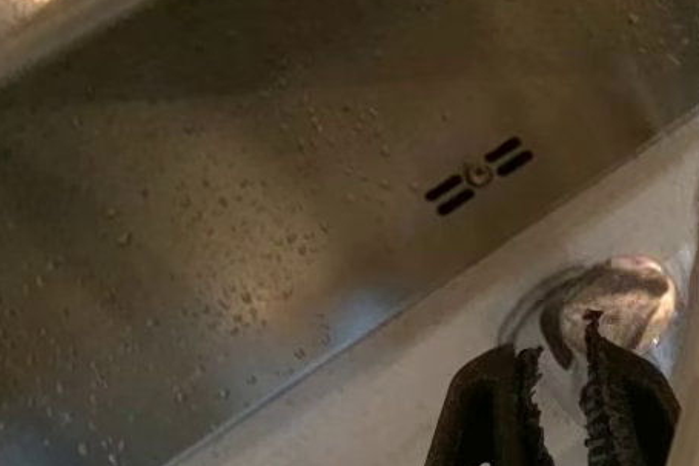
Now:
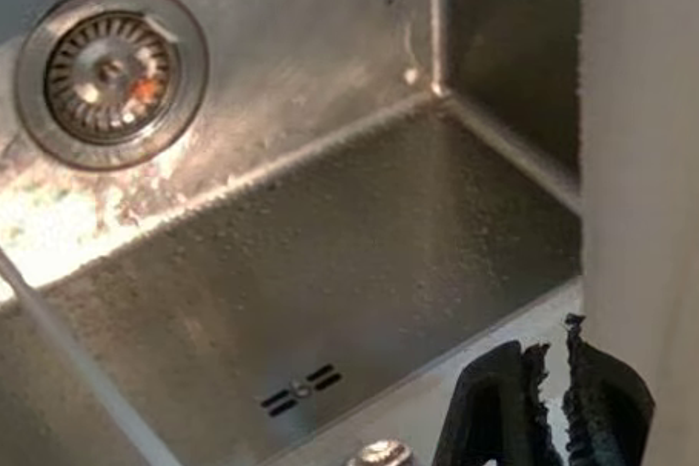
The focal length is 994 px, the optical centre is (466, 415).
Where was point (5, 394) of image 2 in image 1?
[63, 186]
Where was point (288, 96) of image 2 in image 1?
out of view
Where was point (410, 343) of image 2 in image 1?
[625, 106]
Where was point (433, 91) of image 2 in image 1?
out of view
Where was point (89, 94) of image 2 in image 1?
out of view
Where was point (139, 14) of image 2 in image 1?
out of view
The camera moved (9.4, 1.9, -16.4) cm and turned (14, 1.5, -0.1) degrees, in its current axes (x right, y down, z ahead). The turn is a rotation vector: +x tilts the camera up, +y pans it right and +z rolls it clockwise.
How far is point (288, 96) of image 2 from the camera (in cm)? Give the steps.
In image 1: out of view, so can't triangulate
Estimated depth ≈ 66.9 cm
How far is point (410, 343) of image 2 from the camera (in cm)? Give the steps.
In image 1: (625, 106)
Lens distortion: small
Without the rotation = (625, 106) rotated by (-14, -1.5, 0.1) degrees = (592, 359)
Shift in x = 592 - 410 = 182 px
Pixels from centre = 592 - 466 = 126 px
Depth = (focal length * move right - pixels from centre * move ahead) / shift = (994 * 9.4 - 126 * (-16.4)) / 182 = (9343.6 - (-2066.4)) / 182 = 11410 / 182 = 62.7 cm
